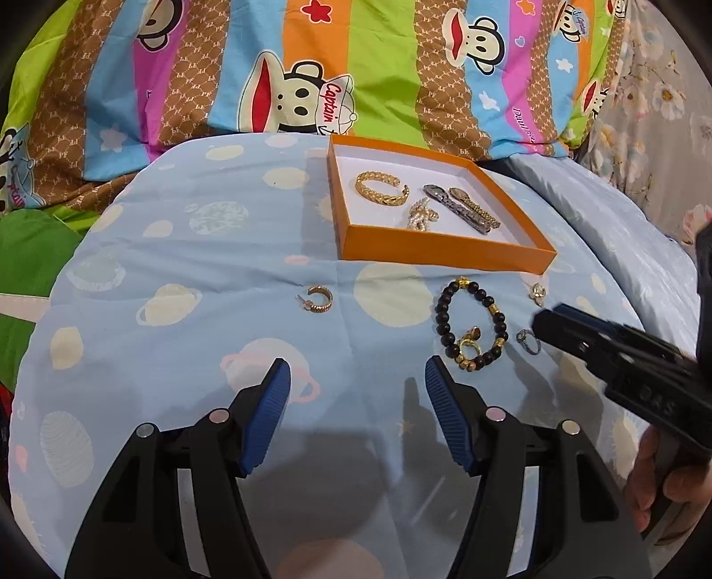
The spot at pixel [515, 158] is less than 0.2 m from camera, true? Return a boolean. false
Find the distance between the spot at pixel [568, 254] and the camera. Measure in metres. 0.284
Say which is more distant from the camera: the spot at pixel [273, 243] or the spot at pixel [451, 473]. spot at pixel [273, 243]
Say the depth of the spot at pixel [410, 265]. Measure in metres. 0.195
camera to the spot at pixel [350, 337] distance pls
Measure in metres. 0.153
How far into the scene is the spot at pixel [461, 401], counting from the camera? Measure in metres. 0.083
